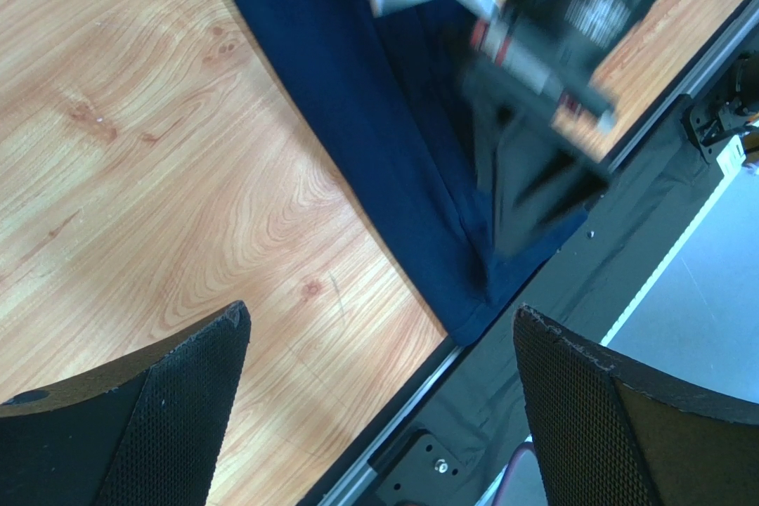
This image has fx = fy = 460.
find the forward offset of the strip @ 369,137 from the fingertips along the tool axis About 0.196 meters along the axis.
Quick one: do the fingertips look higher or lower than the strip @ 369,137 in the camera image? In the camera image, the fingertips appear lower than the strip @ 369,137.
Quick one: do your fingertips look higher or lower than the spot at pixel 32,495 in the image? In the image, the fingertips appear higher than the spot at pixel 32,495.
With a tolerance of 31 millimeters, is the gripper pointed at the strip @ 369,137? no
